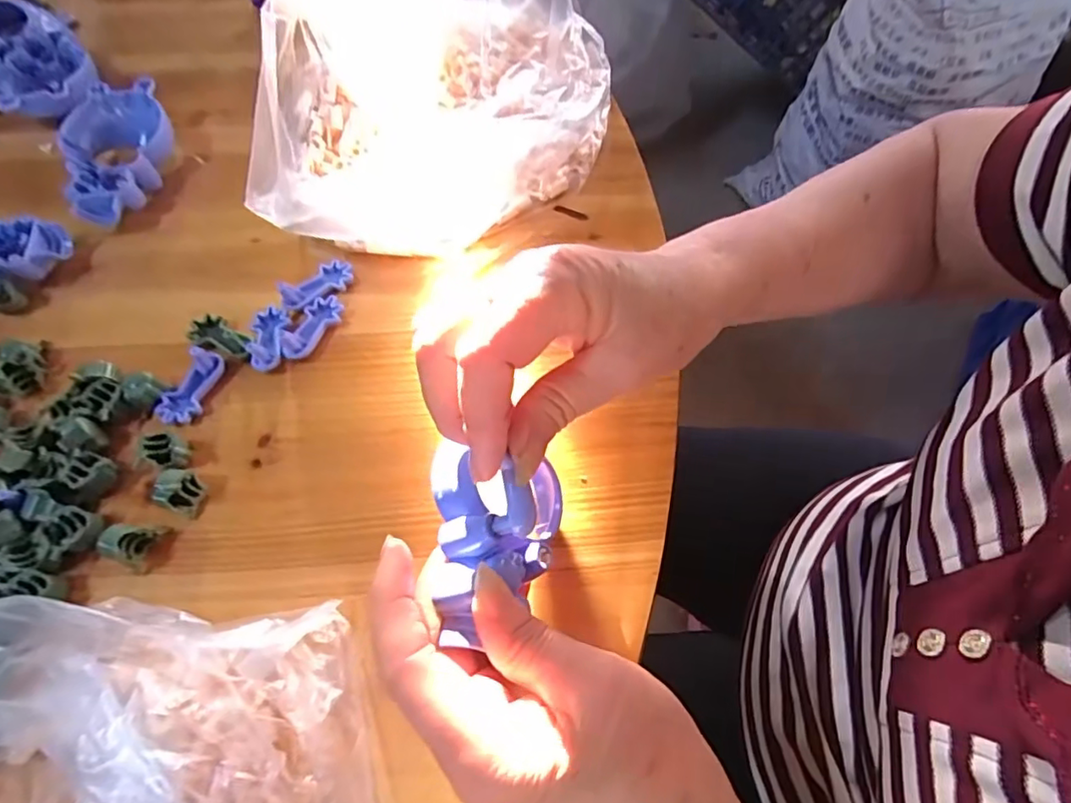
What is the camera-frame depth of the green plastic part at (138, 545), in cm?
24.8
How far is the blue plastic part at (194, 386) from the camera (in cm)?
28.2
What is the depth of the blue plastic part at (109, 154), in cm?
35.1
